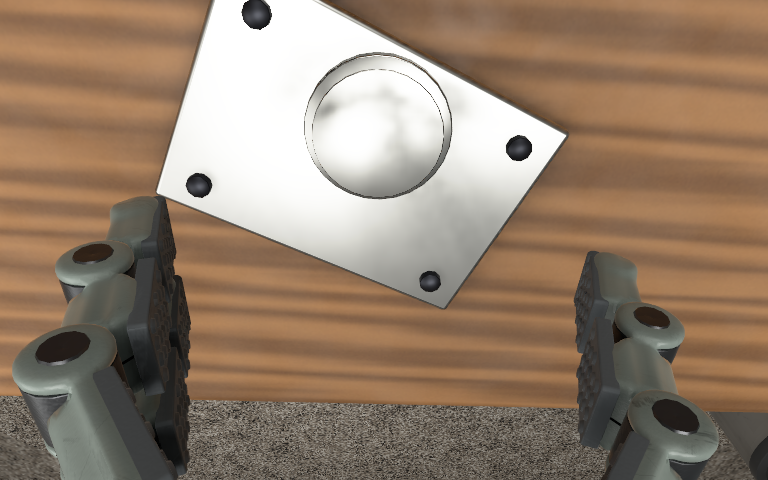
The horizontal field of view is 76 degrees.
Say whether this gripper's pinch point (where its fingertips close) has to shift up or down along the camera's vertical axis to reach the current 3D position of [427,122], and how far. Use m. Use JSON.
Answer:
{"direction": "up", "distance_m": 0.060}

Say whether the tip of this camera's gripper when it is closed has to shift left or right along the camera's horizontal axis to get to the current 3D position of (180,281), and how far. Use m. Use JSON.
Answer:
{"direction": "left", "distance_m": 0.059}

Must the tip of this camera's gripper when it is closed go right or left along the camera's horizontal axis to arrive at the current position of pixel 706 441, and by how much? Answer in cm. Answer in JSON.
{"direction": "right", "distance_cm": 5.7}

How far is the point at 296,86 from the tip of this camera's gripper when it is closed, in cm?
11.3

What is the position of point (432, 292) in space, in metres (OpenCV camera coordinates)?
(0.027, 0.030, 0.277)

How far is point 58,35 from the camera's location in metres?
0.215

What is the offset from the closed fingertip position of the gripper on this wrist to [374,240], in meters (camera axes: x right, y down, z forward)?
(-0.004, -0.009, 0.114)

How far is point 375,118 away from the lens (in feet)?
0.700

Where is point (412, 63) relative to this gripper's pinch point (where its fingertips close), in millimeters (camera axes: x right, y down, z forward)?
(13, -84, 63)

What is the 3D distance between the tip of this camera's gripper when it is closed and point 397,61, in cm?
10.5

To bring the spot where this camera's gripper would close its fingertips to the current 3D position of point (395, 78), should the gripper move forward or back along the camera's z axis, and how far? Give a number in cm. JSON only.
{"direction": "forward", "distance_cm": 5.9}

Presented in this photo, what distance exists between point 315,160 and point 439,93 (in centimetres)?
6.4

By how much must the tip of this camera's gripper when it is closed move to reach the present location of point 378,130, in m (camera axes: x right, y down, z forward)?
(-0.002, -0.057, 0.071)

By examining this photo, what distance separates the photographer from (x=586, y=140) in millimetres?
241

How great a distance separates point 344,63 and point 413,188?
0.216 ft

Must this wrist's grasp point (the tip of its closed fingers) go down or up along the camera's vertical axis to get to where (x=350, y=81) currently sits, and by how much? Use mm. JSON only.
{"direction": "up", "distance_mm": 75}

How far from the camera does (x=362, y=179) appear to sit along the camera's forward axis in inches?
8.98

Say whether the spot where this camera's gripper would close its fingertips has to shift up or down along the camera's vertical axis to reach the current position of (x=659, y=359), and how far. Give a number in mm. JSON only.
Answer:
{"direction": "down", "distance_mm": 17}

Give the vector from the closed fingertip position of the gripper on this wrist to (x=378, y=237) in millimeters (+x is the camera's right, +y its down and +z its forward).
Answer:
(-2, -10, 113)
